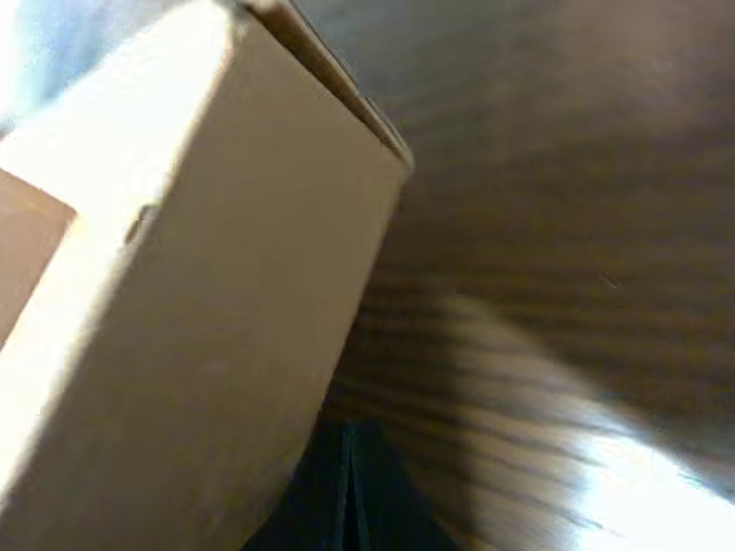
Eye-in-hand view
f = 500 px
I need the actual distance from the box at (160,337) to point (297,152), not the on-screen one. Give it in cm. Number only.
3
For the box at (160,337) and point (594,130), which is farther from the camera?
point (594,130)
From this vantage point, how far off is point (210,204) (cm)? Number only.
7
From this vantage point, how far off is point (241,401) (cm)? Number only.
8
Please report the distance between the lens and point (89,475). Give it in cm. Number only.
6
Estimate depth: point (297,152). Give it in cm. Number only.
8
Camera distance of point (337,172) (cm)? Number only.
8
